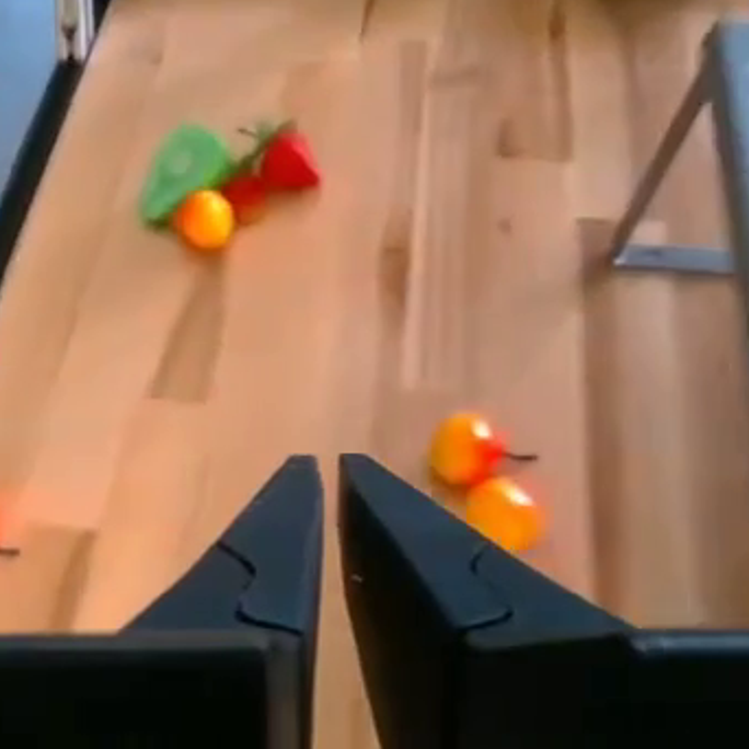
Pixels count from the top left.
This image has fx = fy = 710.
The direct distance between the green slice @ 191,169 and the small orange fruit @ 204,222 works out to 34 millimeters.
Looking through the camera, the small orange fruit @ 204,222 is about 385 millimeters away.
For the small orange fruit @ 204,222, the width is 32 millimeters.
The green slice @ 191,169 appears at a camera distance of 396 millimeters.
